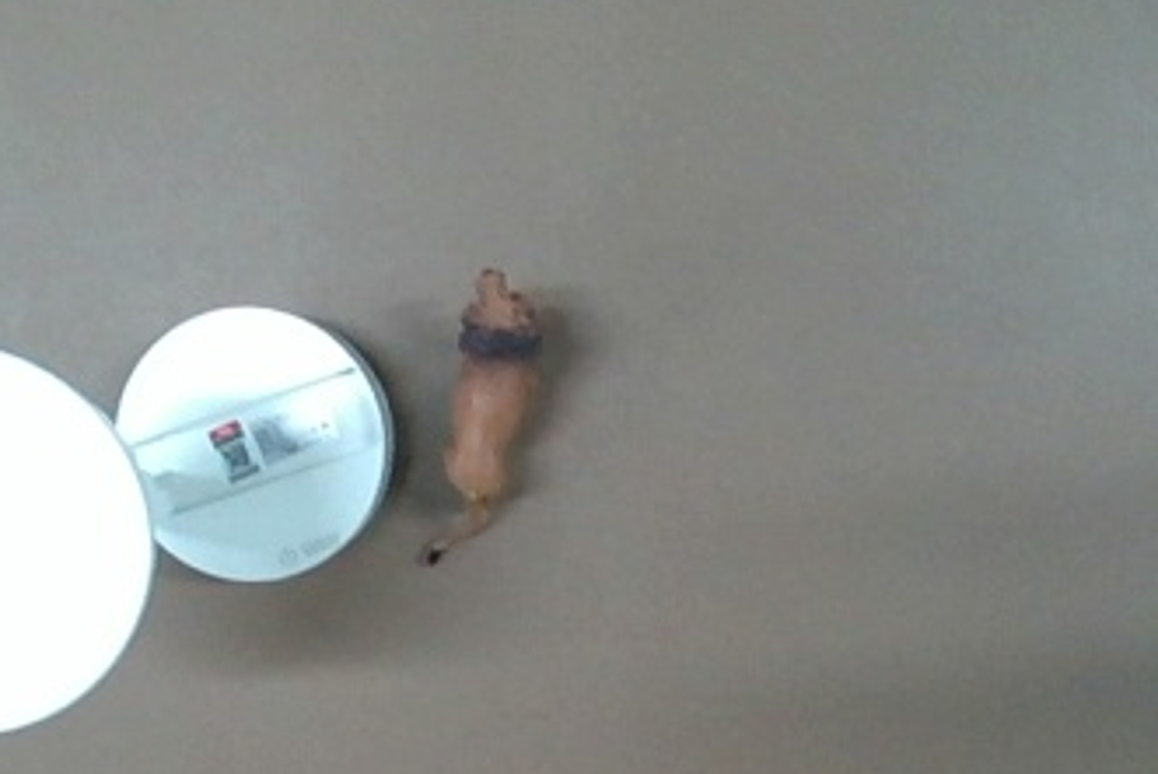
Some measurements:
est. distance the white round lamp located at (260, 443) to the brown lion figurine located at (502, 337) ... 0.124 m
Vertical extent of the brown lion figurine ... 0.074 m
